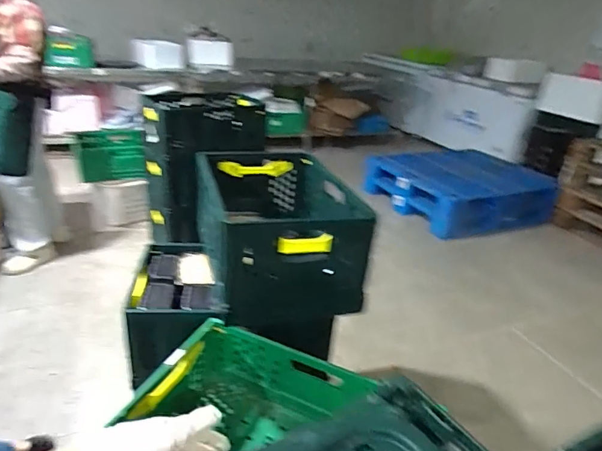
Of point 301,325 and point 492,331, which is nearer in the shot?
point 301,325

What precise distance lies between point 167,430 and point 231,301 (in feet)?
2.55

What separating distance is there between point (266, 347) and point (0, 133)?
205.9 centimetres

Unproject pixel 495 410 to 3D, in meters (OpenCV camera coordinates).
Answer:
(0.793, 0.759, 1.832)

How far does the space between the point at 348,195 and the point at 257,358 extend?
1.872ft

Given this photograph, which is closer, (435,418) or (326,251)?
(435,418)

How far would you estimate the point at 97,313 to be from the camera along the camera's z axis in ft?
7.06

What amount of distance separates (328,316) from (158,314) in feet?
1.59

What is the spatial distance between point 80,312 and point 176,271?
3.172ft

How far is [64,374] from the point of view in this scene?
1808 mm

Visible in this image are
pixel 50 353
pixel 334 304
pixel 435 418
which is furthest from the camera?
pixel 50 353

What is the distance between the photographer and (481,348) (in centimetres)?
217.5

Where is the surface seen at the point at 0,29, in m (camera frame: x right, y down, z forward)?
(-1.563, -1.020, 2.266)

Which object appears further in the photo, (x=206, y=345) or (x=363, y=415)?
(x=206, y=345)

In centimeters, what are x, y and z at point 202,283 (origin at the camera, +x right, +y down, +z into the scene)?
(-32.9, 19.5, 145.6)

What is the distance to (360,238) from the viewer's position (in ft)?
3.84

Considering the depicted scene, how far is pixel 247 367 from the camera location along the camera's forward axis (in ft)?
3.90

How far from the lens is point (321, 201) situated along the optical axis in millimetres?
1771

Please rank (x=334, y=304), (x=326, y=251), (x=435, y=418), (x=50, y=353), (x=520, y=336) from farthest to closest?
(x=520, y=336)
(x=50, y=353)
(x=334, y=304)
(x=326, y=251)
(x=435, y=418)

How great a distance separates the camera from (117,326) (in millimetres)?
2039

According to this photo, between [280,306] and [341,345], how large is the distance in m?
0.99

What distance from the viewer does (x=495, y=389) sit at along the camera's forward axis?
191.4 centimetres

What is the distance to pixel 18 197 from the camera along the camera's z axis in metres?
2.32
